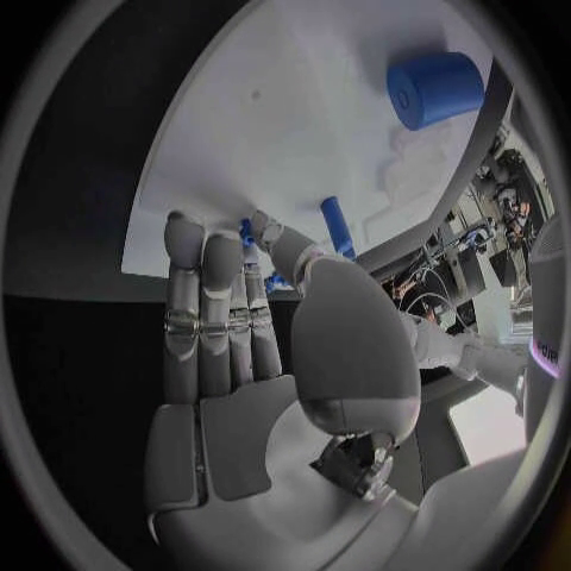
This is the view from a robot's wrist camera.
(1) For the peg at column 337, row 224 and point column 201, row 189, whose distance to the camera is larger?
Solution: Looks like the peg at column 337, row 224.
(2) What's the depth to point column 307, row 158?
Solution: 9.8 cm, roughly.
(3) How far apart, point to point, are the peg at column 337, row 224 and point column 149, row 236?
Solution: I get 16.6 cm.
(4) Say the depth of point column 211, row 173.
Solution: Roughly 8.7 cm.
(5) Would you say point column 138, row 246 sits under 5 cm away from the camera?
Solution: no
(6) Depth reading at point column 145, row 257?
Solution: Its depth is about 13.3 cm.
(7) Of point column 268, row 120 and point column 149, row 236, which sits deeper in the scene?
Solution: I'd go with point column 149, row 236.
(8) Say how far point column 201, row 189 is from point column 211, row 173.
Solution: Roughly 1.3 cm in a straight line.
